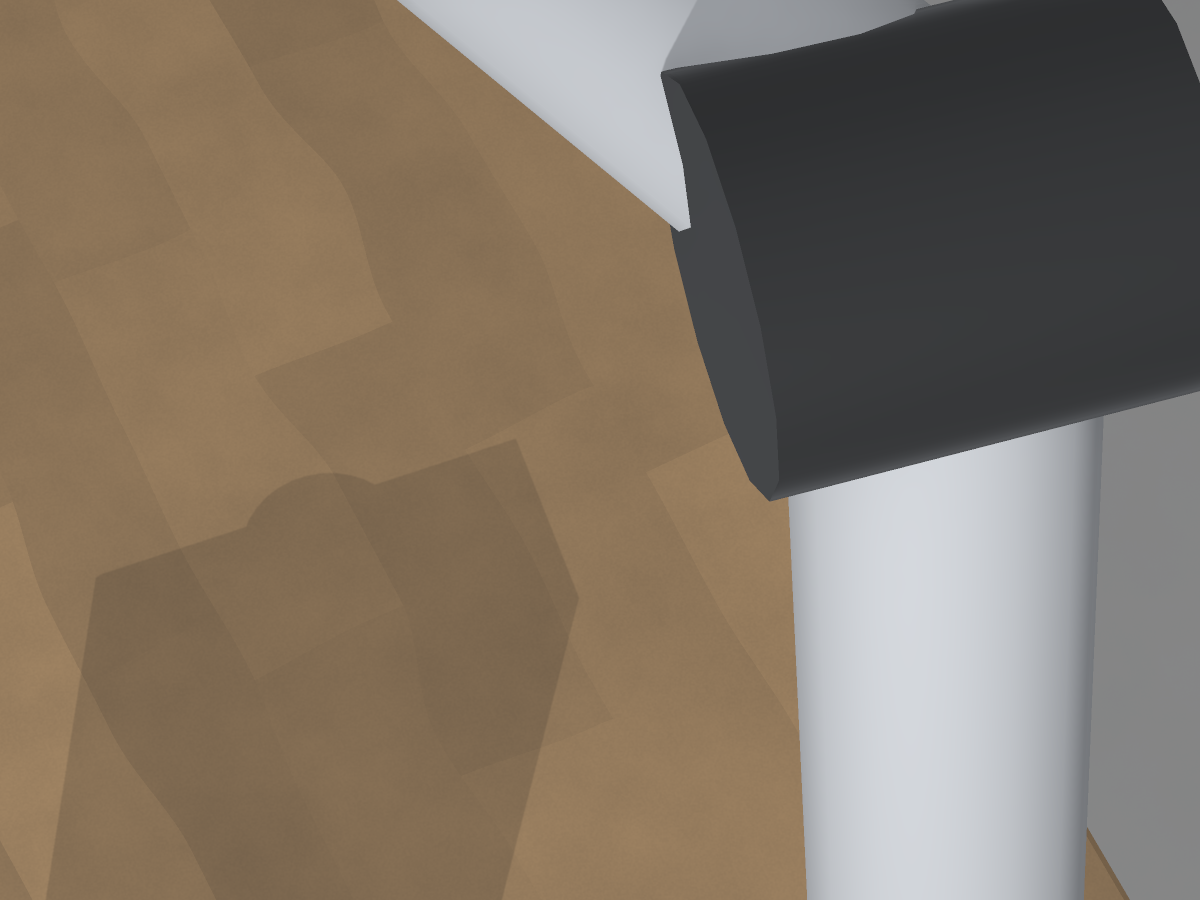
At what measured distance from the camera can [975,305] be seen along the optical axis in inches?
26.97

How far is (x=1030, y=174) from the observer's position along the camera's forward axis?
2.244 feet

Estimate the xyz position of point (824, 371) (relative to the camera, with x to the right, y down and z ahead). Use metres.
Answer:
(0.033, -0.012, 0.684)

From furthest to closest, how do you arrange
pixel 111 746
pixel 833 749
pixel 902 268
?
pixel 111 746, pixel 833 749, pixel 902 268

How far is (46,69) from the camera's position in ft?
4.38

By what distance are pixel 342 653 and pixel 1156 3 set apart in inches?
23.27

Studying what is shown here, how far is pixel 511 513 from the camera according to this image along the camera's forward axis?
127.4 cm

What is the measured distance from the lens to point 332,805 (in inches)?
48.65

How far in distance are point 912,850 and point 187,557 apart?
0.49 metres

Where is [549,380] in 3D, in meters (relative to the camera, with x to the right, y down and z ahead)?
(-0.014, -0.020, 1.292)

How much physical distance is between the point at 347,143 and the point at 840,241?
656 mm

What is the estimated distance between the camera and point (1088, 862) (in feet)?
4.03

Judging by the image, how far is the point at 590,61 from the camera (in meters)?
0.72

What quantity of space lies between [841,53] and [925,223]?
3.3 centimetres

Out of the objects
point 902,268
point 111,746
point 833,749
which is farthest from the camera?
point 111,746

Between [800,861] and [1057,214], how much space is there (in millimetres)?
563

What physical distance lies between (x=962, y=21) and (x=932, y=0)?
1.75 meters

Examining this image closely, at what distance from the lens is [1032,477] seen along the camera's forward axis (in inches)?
28.73

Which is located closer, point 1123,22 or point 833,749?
point 1123,22

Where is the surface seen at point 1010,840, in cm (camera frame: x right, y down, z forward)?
(7.2, 6.9, 80.9)

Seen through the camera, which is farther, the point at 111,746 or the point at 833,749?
the point at 111,746

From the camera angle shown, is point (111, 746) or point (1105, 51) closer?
point (1105, 51)

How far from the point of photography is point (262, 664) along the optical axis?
4.113 feet
